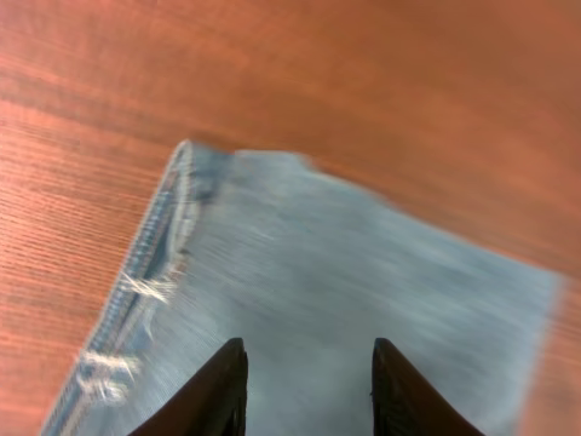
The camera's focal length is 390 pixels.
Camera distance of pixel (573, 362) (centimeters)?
31
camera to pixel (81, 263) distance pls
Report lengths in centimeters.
19
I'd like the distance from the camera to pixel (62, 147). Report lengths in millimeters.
187
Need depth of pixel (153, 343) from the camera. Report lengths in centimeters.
20
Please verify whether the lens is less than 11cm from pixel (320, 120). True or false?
False.
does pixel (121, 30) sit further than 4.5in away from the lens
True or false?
True.
